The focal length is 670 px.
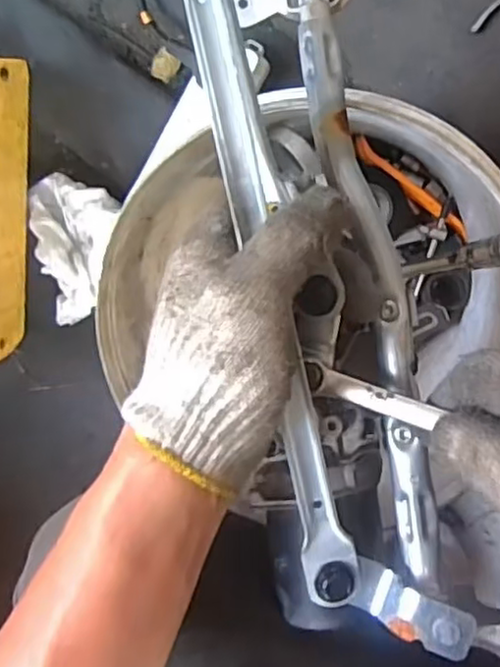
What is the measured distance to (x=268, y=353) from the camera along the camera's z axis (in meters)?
0.260

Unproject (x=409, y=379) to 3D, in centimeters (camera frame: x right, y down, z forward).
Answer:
(8.0, 2.2, 33.3)

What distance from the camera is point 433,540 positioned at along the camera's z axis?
0.338 metres

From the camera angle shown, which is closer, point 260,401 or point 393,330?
point 260,401

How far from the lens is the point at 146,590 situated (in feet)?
0.945

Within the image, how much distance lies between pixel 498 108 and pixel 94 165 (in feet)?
1.279

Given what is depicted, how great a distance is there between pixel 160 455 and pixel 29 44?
51.2 cm

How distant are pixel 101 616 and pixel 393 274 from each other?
191 mm

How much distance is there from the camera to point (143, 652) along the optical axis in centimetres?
29.7

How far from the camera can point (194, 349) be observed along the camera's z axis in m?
0.266

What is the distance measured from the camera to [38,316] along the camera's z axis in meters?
0.728

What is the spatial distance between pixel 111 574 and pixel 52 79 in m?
0.506

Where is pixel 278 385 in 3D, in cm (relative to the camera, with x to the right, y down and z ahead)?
(1.2, 1.9, 26.5)

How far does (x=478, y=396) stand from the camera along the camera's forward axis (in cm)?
28.6

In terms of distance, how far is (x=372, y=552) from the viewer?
0.358 meters

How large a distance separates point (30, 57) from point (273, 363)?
509 millimetres

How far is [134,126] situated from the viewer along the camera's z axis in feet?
2.058

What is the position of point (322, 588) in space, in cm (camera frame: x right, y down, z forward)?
(3.6, 11.6, 32.9)

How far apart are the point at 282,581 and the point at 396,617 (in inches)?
2.49
